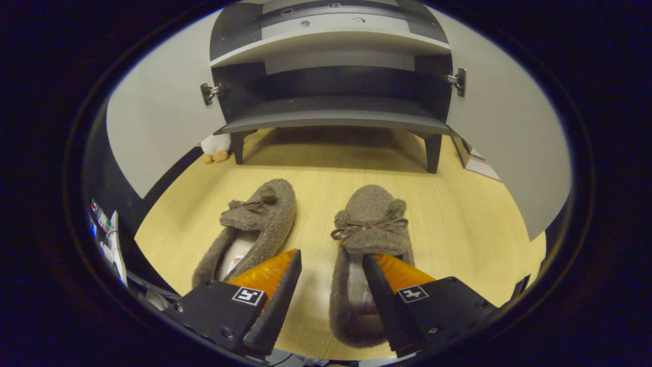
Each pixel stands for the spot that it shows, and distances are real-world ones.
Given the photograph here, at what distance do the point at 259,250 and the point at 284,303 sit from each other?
0.270ft

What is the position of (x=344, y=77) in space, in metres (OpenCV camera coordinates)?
(0.056, -0.396, 0.405)

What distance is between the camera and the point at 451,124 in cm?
19.3

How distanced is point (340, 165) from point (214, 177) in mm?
323

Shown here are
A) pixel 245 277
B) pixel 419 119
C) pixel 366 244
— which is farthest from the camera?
pixel 419 119

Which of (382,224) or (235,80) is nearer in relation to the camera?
(382,224)

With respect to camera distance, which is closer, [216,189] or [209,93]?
[209,93]

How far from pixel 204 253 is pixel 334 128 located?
51.1 cm

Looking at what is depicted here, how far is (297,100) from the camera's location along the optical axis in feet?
1.293

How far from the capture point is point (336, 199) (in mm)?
272

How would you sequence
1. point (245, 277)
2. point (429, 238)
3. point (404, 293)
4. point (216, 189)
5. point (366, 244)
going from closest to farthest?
1. point (404, 293)
2. point (245, 277)
3. point (366, 244)
4. point (429, 238)
5. point (216, 189)

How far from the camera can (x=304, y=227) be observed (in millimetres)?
234

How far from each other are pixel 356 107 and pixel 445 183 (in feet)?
0.831

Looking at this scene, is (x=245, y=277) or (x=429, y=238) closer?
(x=245, y=277)

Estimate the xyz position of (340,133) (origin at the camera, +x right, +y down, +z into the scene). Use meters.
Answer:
(0.040, -0.179, 0.458)

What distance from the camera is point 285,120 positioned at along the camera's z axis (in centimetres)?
25.1

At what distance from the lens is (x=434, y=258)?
16.8cm

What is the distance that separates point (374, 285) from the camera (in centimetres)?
9.1

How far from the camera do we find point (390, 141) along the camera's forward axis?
16.07 inches

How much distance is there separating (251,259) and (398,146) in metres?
0.416

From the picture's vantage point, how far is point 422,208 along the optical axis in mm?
236

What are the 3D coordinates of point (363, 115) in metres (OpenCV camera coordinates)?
(0.060, -0.133, 0.239)

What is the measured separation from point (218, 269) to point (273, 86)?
1.959 feet
